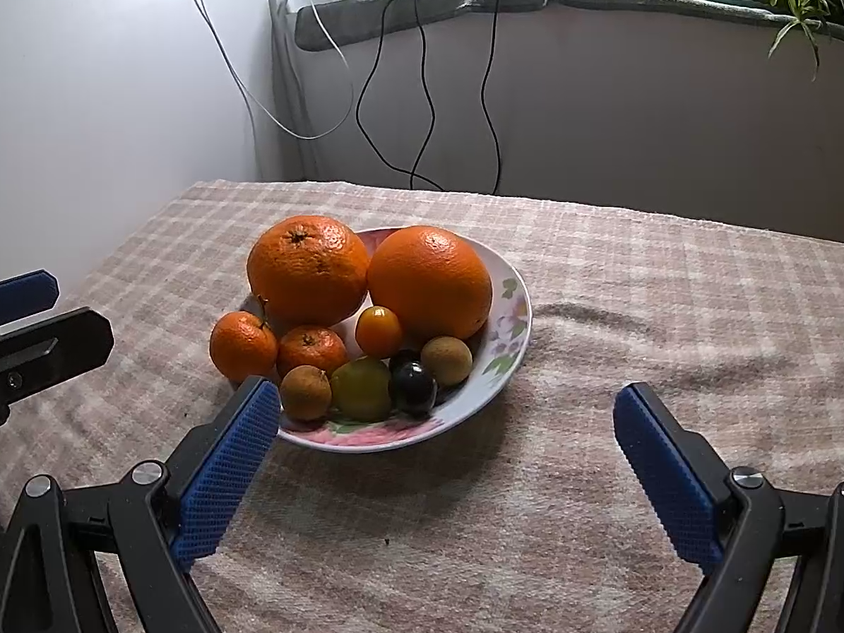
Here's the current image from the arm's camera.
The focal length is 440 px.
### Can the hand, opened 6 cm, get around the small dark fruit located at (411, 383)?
Yes.

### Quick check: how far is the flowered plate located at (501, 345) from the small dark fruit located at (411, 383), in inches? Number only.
2.2

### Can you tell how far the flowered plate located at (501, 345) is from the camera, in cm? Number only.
22.2

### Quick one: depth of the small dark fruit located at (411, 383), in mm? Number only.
193

